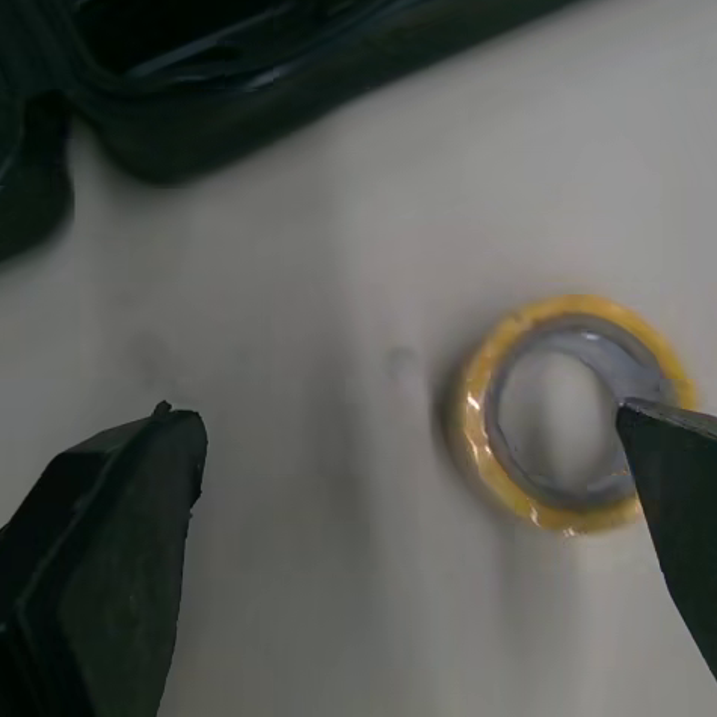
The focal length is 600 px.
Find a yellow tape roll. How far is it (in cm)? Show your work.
Location: (536, 506)
Edge pixels: (514, 516), (618, 306)
Span in the image = √((618 - 514)² + (516 - 306)²) = 234 px
Physical span ≈ 4.8 cm
Depth = focal length · physical span / span in the image = 600 · 4.8 / 234 = 12.3 cm
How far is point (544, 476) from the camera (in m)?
0.124
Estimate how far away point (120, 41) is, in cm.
12.0
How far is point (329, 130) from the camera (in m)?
0.140
